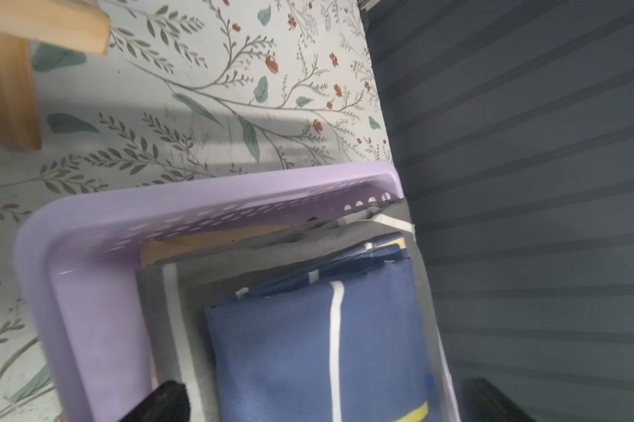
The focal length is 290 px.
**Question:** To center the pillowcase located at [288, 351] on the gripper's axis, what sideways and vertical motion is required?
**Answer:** 0.016 m to the left and 0.025 m down

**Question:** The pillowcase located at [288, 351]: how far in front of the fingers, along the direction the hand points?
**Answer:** 0.037 m

